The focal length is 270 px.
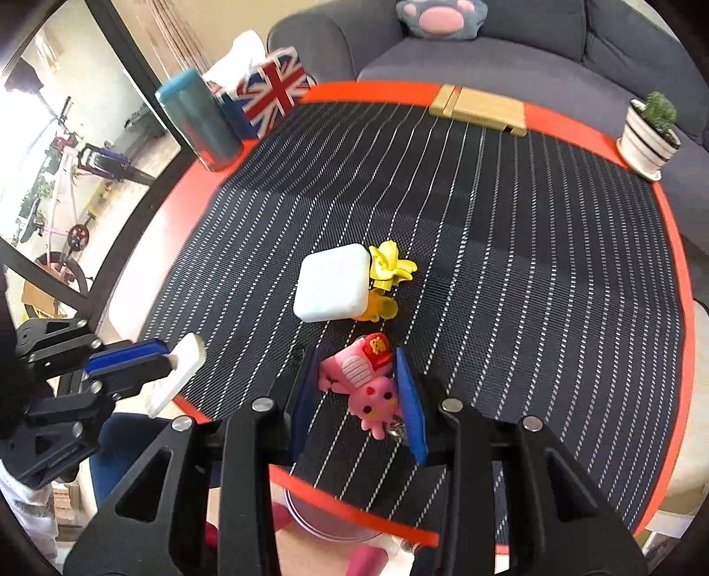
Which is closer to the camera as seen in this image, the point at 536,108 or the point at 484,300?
the point at 484,300

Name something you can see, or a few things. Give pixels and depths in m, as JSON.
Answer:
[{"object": "pink toy keychain", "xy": [362, 382], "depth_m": 0.112}]

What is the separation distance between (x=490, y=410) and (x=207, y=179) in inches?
17.11

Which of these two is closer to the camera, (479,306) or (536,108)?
(479,306)

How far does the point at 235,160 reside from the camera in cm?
34.0

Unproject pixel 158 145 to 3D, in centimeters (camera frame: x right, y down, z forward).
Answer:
(-168.9, -122.4, 166.3)

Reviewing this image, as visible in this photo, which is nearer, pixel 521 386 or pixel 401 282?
pixel 521 386

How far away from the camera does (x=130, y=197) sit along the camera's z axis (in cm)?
138.0

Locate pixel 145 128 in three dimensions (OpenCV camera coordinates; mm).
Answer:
(-2010, -1526, 1698)

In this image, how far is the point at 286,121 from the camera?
356 mm

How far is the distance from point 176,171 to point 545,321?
1.687 m

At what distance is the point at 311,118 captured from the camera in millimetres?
343

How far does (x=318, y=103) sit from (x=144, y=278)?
367 millimetres

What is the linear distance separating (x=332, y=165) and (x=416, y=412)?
0.892 ft

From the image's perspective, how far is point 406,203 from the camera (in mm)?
237

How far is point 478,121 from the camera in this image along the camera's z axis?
0.268m

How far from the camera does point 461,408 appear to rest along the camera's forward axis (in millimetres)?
76

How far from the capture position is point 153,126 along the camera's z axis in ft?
5.511
